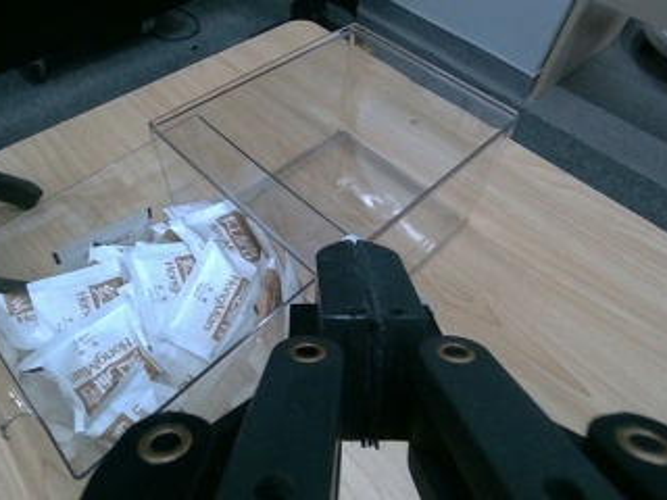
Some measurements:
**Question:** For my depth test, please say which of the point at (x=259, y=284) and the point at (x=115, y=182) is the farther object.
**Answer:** the point at (x=115, y=182)

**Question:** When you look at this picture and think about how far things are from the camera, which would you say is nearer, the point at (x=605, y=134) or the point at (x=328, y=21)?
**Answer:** the point at (x=605, y=134)

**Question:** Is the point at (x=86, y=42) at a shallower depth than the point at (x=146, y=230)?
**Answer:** no

